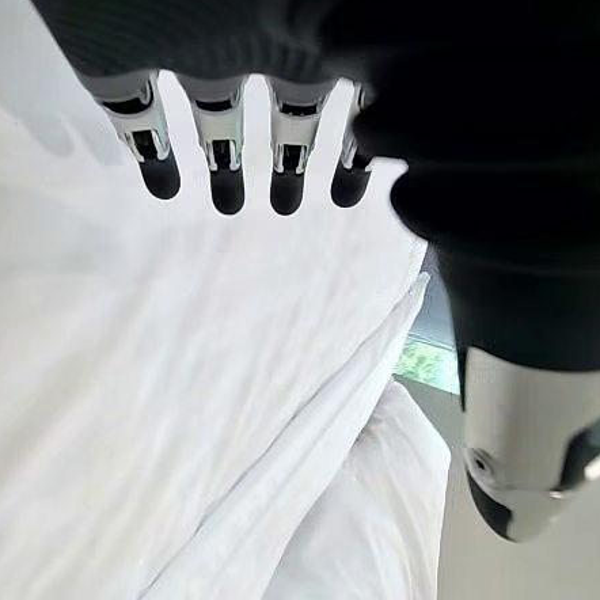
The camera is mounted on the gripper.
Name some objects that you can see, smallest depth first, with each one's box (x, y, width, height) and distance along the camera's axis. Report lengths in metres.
1. white bed sheet: [147, 274, 282, 326], 0.467 m
2. white bed sheet: [263, 383, 188, 217], 0.756 m

